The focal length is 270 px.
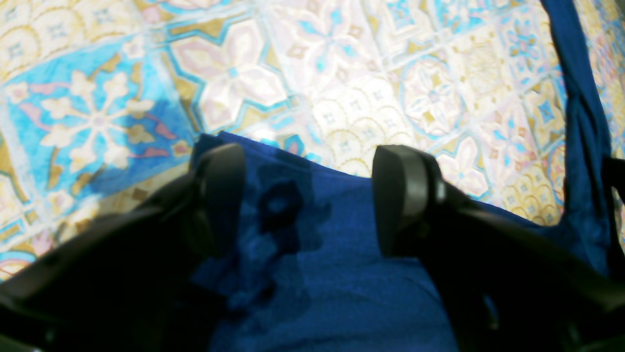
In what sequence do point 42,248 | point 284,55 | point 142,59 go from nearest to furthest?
1. point 42,248
2. point 142,59
3. point 284,55

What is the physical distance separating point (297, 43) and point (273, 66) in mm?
30

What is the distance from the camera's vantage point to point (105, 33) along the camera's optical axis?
6.70 inches

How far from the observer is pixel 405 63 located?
0.262 metres

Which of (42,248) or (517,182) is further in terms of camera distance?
(517,182)

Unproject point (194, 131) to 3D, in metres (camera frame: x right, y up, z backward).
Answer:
(-0.087, 0.034, -0.187)

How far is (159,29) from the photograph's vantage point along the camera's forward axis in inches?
7.19

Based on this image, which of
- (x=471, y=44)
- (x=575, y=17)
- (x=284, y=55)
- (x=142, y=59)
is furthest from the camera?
(x=575, y=17)

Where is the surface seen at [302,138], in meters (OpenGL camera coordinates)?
(-0.012, 0.033, -0.217)

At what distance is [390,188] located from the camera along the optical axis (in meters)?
0.090

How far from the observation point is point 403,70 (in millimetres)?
261

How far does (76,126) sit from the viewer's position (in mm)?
162

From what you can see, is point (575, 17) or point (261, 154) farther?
point (575, 17)

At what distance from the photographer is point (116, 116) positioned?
0.557 ft

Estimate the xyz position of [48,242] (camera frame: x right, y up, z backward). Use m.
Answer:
(-0.157, -0.037, -0.152)

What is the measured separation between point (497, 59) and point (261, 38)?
283mm

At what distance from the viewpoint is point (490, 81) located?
0.308 meters

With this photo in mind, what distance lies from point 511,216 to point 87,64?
41.1cm

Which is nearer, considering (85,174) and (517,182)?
(85,174)

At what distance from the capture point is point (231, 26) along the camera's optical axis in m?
0.201

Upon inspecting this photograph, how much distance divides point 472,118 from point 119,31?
32.9 centimetres

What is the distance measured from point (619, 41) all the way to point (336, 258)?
642 mm

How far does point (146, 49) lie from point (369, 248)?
0.212 meters
